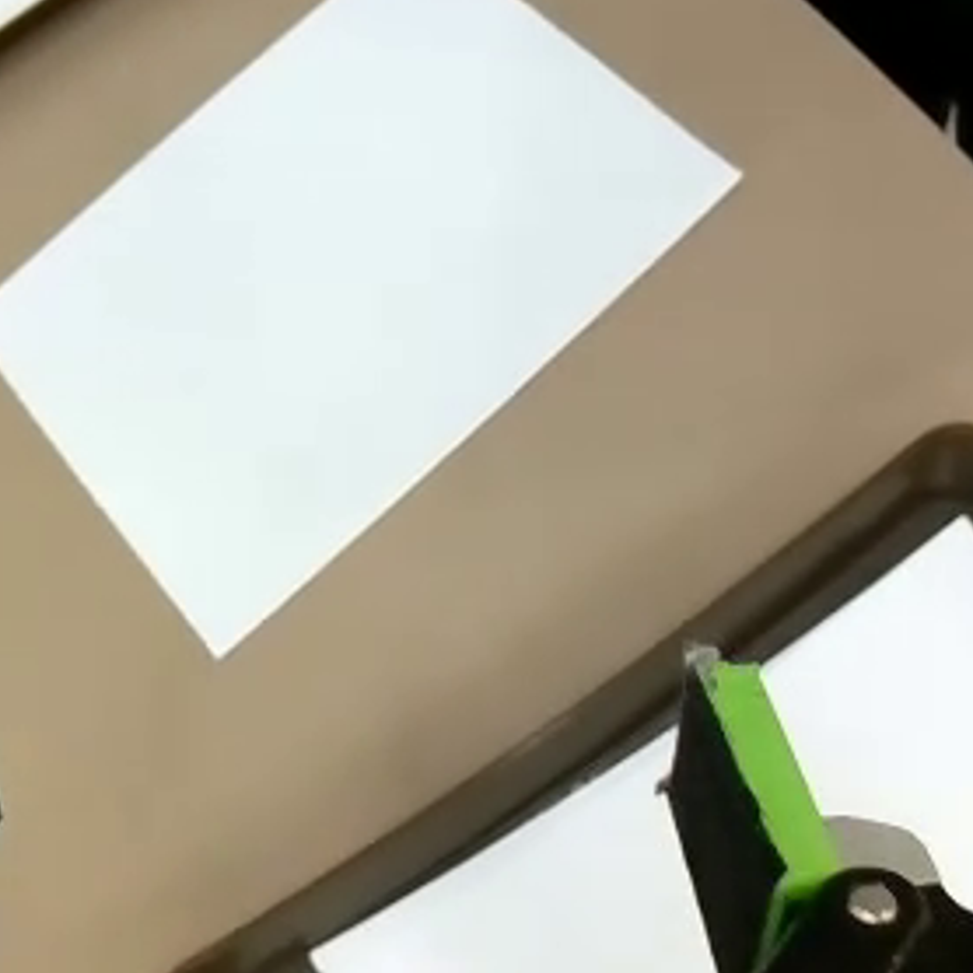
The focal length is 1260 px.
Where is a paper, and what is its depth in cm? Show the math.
Position in the image: (299, 302)
Edge pixels: (89, 493), (579, 49)
Apparent size = √((579 - 89)² + (493 - 49)²) = 661 px
Actual size ≈ 29.3 cm
Depth = focal length × actual size / apparent size = 1260 × 29.3 / 661 = 55.9 cm
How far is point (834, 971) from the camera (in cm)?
8.2
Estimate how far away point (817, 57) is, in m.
0.524
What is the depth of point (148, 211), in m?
0.579
